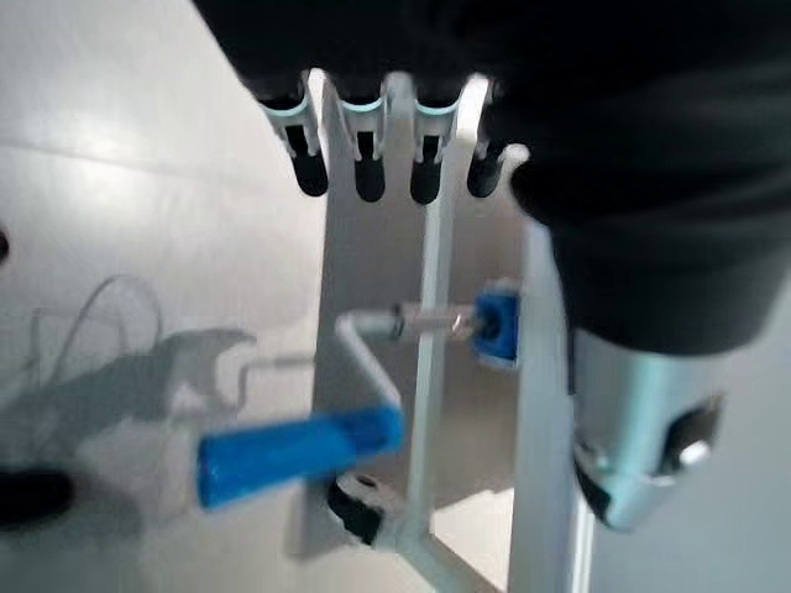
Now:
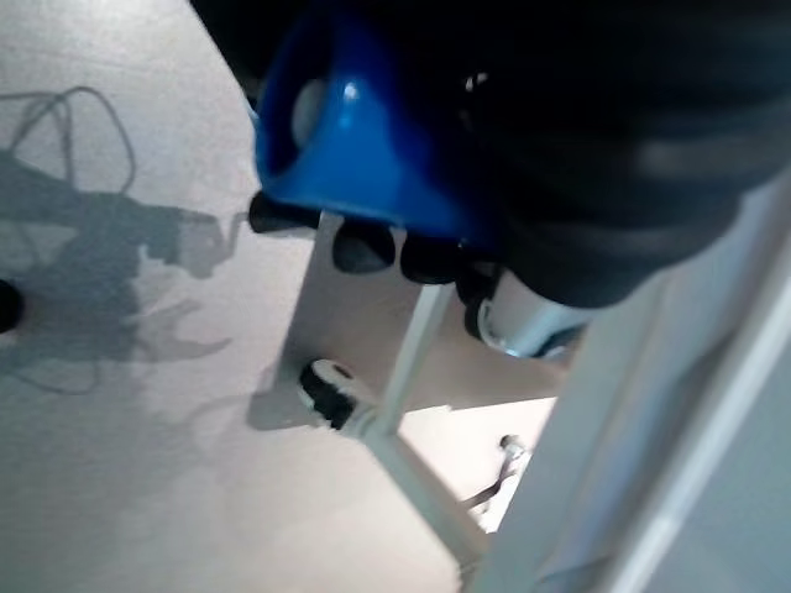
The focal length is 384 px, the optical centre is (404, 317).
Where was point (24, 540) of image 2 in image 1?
out of view
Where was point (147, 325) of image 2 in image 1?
[182, 485]
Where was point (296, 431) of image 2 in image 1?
[335, 555]
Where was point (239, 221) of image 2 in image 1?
[245, 373]
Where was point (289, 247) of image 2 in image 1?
[292, 381]
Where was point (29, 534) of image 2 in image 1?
out of view
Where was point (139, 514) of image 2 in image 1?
out of view
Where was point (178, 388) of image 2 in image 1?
[217, 538]
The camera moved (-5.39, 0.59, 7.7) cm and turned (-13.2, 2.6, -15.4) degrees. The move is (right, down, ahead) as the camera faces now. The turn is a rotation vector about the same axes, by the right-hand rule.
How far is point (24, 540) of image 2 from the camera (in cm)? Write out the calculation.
In image 1: out of view, so can't triangulate
Depth by eye ≈ 48.5 cm
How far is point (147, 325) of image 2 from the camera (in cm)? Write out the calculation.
In image 1: (182, 485)
Lens distortion: small
Corrected for the turn = (182, 485) rotated by (13.2, -2.6, 15.4) degrees = (146, 328)
Parallax in y = 328 - 325 = 3 px, too small to triangulate
Depth by eye ≈ 50.5 cm
